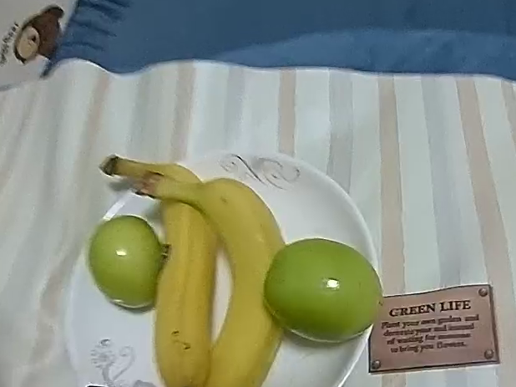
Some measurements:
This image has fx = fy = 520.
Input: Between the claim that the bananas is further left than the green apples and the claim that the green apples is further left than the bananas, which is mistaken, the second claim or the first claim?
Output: The second claim.
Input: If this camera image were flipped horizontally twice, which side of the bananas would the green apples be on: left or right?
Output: Right.
